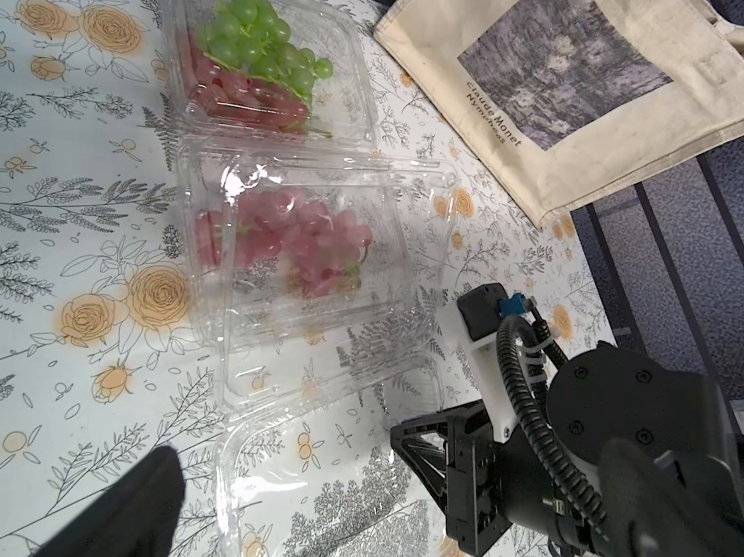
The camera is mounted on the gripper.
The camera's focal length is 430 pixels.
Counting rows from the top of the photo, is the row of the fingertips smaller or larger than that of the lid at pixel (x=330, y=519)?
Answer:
The row number is smaller for the fingertips.
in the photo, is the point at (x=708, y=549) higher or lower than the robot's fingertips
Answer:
In the photo, the point at (x=708, y=549) appears lower than the robot's fingertips.
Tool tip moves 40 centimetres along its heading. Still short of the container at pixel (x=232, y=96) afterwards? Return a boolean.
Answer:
False
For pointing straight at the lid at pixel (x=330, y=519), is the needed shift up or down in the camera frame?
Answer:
Down from the camera's view.
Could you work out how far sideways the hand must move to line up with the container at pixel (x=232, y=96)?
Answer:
Looks like 11.2 centimetres left.
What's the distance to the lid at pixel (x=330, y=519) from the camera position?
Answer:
It's about 31.0 centimetres away.
